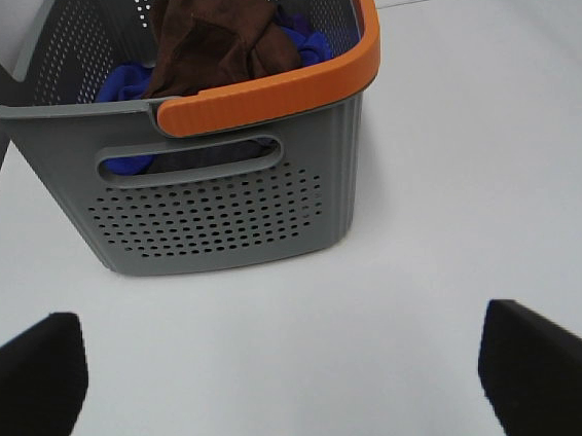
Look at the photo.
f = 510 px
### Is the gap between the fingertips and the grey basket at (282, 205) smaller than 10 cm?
No

